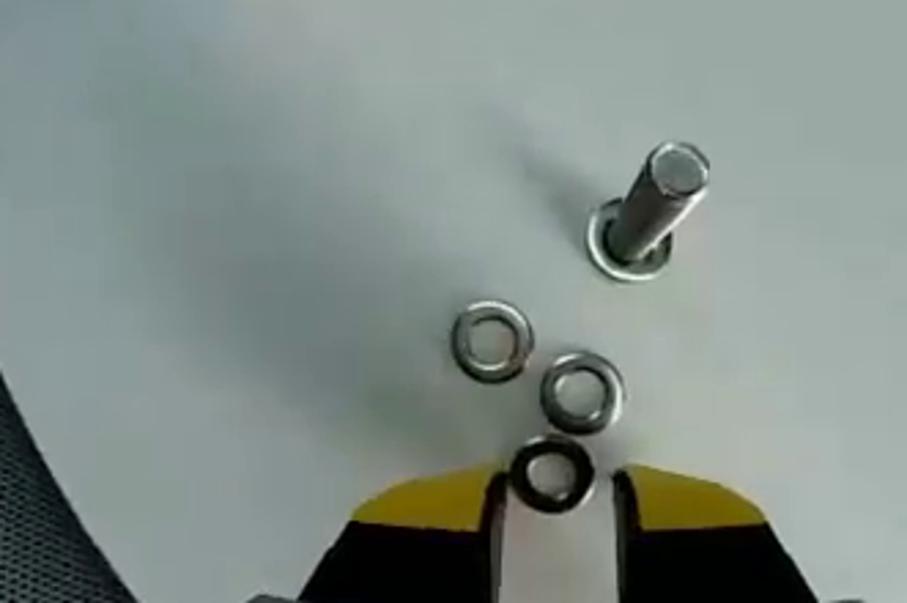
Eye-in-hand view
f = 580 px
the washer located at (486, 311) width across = 1.9 cm
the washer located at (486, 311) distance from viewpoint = 13.0 cm
